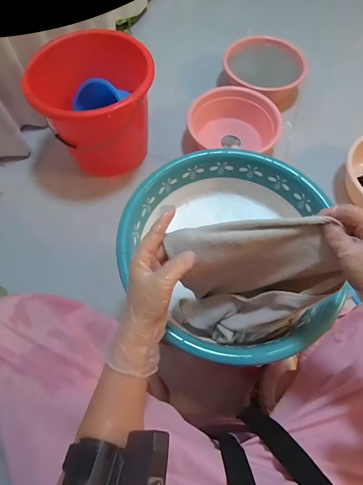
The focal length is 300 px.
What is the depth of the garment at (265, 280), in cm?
41.4
